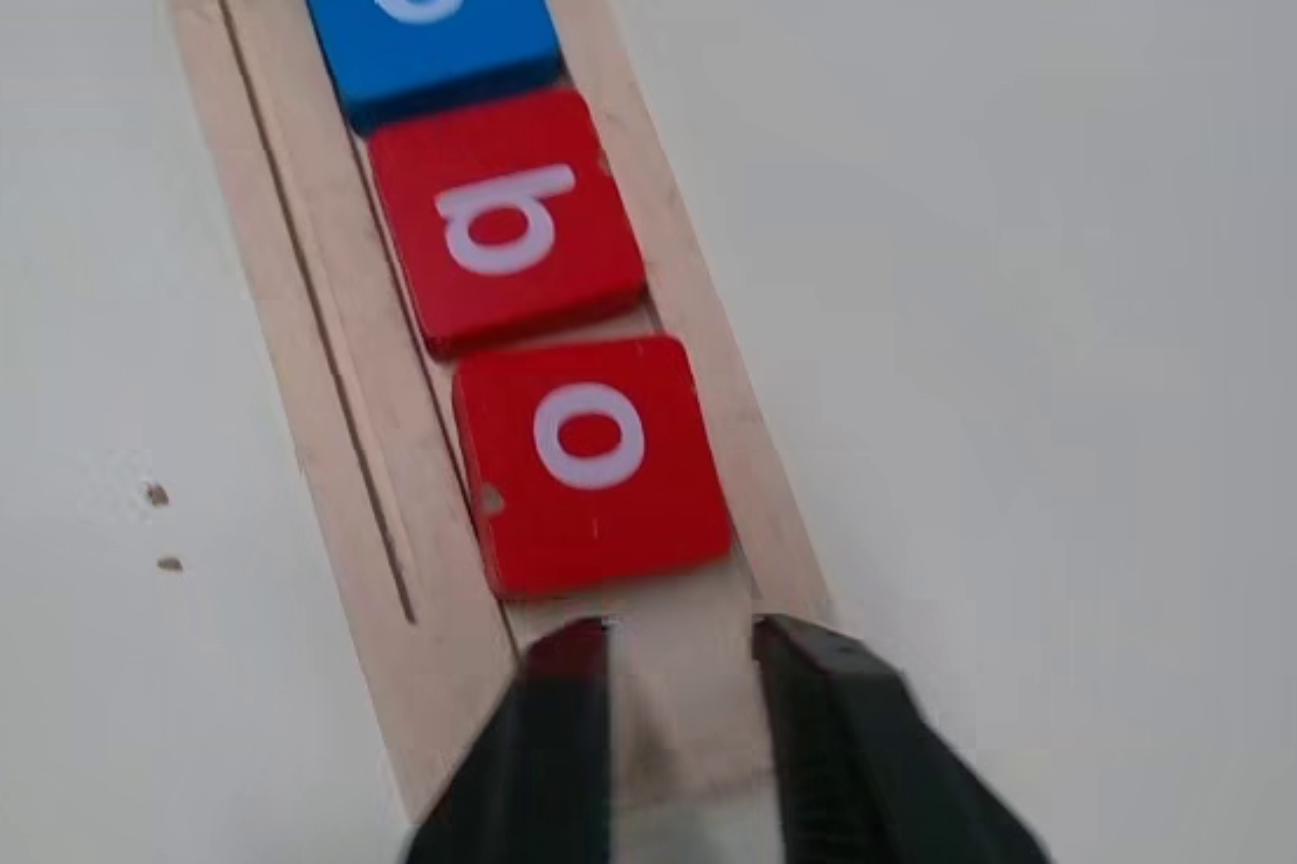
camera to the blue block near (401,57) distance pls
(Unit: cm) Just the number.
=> 13
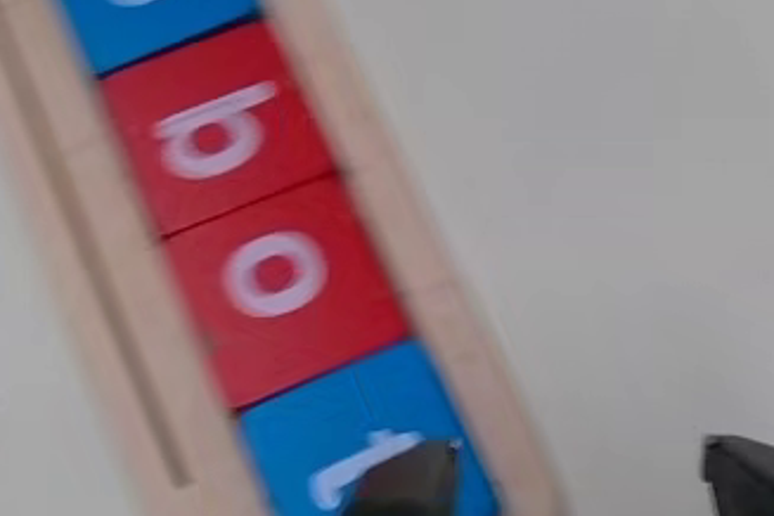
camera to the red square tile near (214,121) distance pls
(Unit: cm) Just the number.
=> 17
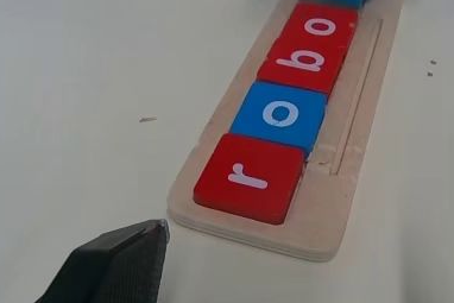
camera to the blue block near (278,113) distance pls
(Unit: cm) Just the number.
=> 18
